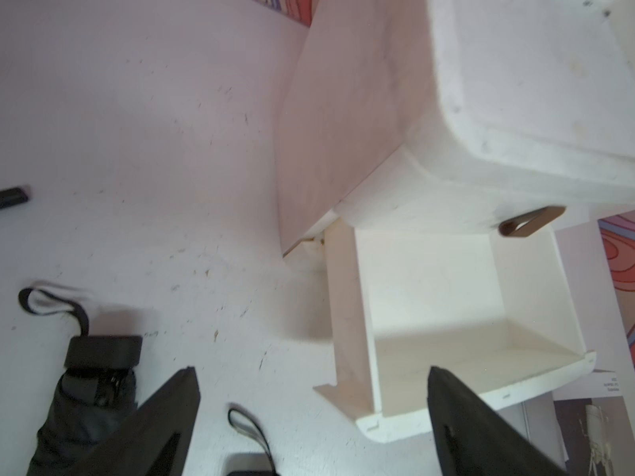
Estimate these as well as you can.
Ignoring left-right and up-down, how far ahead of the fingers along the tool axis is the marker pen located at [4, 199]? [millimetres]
165 mm

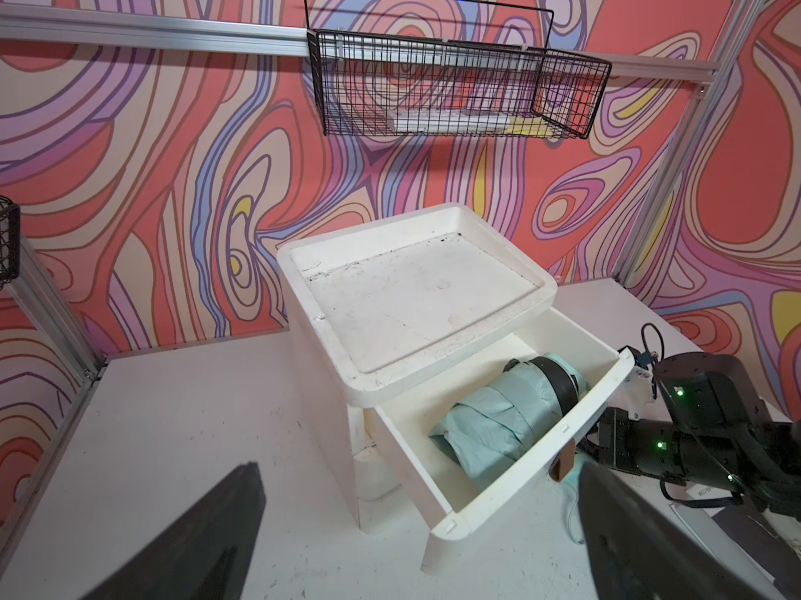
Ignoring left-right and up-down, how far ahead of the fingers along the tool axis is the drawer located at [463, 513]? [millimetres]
76 mm

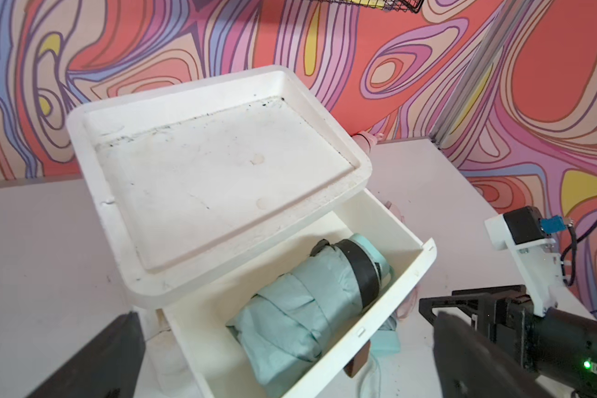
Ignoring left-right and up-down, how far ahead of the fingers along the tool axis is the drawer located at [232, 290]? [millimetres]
165 mm

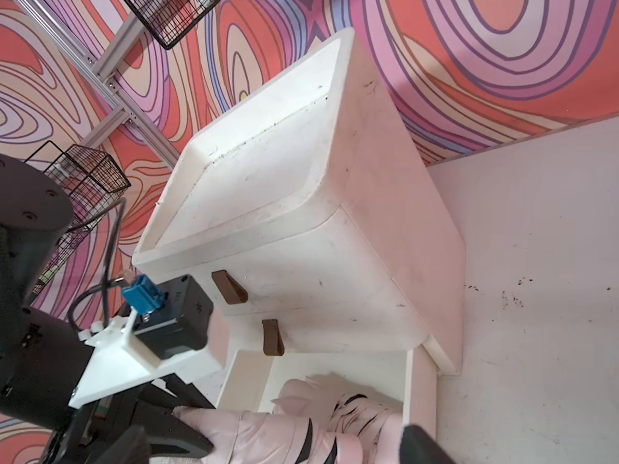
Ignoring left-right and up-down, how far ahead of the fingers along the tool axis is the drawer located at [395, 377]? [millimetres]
225 mm

